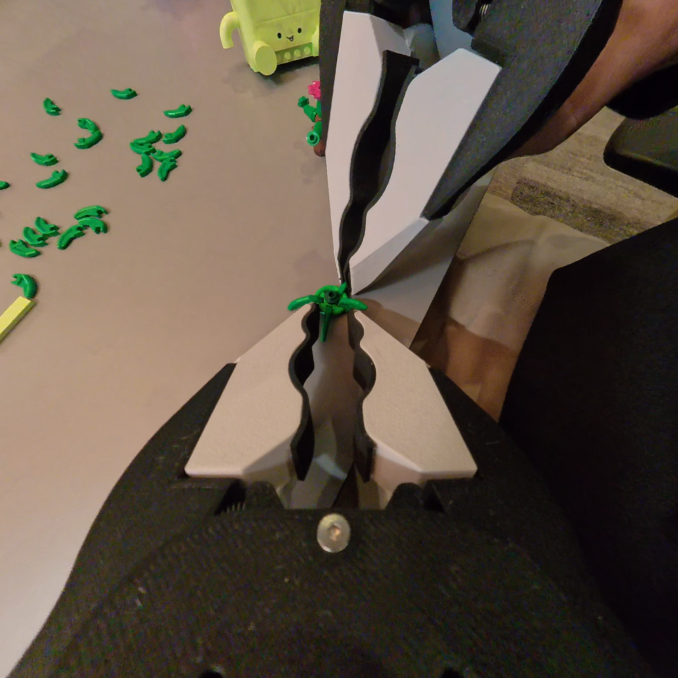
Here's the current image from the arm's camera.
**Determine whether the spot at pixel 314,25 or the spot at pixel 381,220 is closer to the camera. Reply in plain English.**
Weighing the spot at pixel 314,25 against the spot at pixel 381,220 for camera distance, the nearer is the spot at pixel 381,220.

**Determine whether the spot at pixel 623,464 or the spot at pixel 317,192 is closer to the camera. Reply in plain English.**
Weighing the spot at pixel 623,464 against the spot at pixel 317,192 for camera distance, the nearer is the spot at pixel 623,464.

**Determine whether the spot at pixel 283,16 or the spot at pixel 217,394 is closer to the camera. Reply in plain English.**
Weighing the spot at pixel 283,16 against the spot at pixel 217,394 for camera distance, the nearer is the spot at pixel 217,394.

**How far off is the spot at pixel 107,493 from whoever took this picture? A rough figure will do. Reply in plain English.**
The camera is separated from the spot at pixel 107,493 by 13 centimetres.

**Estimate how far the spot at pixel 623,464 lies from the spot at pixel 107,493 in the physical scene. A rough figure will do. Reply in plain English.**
distance from the spot at pixel 107,493 to the spot at pixel 623,464 is roughly 21 centimetres

